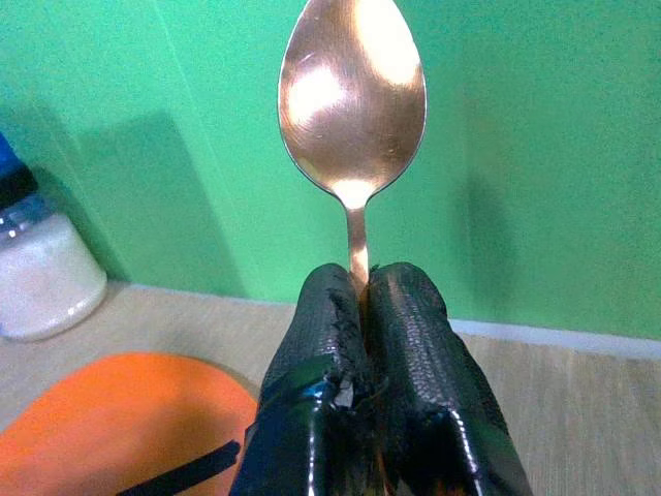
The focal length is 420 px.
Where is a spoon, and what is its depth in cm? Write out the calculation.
Location: (352, 95)
Edges: (289, 153), (414, 153)
Span in pixels = 414 - 289 = 125 px
Real span ≈ 3.5 cm
Depth = focal length · real span / span in pixels = 420 · 3.5 / 125 = 11.8 cm
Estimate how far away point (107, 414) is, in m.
0.319
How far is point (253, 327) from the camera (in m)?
0.375
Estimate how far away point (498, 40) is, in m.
0.201
